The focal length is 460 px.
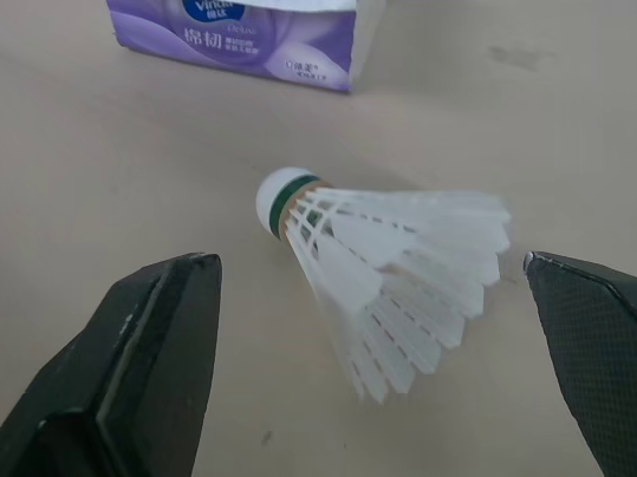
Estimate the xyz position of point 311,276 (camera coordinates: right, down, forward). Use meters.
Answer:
(-0.002, 0.011, 0.135)

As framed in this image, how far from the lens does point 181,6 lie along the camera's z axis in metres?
0.208

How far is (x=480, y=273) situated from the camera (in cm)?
14.0

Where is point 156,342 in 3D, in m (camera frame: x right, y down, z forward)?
(-0.022, 0.014, 0.065)

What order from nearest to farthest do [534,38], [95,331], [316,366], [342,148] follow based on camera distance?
[95,331], [316,366], [342,148], [534,38]

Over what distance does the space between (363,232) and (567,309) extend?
6.2 centimetres

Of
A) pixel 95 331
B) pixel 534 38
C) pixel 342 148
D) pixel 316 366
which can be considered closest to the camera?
pixel 95 331

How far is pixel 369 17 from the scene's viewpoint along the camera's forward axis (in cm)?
22.4

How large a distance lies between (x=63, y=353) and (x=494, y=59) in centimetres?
24.8

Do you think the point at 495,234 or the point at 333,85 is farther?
the point at 333,85

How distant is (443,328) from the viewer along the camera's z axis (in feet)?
0.433

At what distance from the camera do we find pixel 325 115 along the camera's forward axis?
0.211 meters

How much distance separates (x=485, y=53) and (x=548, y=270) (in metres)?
0.192

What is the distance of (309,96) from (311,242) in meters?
0.107

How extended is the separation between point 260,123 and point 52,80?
0.106 metres

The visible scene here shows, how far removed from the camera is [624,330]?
0.225 feet

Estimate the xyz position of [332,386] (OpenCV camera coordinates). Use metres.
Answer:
(0.004, 0.038, 0.121)

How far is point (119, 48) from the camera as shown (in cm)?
24.0

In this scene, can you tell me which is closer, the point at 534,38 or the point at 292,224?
the point at 292,224

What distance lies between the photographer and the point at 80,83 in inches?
8.73

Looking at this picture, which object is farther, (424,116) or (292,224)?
(424,116)

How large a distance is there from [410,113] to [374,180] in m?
0.048

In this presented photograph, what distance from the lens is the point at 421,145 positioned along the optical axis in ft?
0.654
